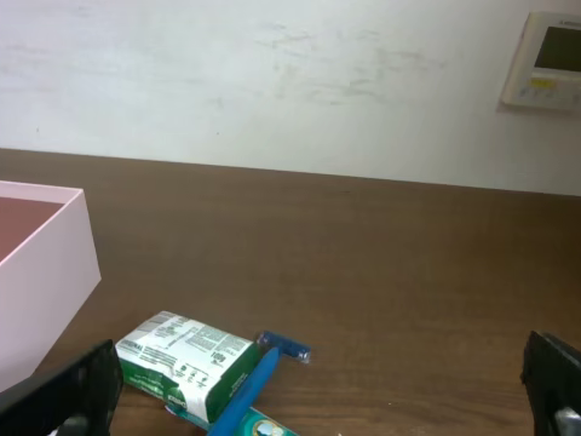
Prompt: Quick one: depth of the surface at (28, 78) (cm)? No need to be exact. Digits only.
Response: 56

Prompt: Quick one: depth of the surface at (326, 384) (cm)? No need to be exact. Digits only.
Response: 29

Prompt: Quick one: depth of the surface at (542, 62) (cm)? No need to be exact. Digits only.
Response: 53

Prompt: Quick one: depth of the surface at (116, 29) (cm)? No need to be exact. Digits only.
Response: 53

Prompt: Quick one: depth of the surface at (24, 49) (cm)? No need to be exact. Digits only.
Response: 54

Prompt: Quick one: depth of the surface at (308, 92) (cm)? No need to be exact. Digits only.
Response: 57

